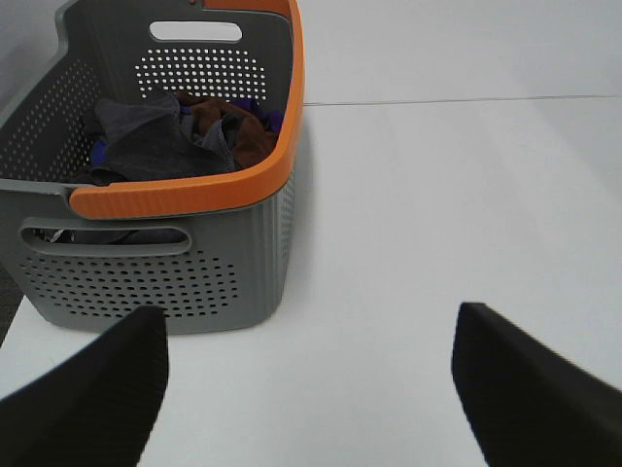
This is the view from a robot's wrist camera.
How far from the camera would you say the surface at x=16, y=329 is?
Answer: 45.4cm.
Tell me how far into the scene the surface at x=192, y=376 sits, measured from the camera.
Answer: 42.2cm.
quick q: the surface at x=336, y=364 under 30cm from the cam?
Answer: No.
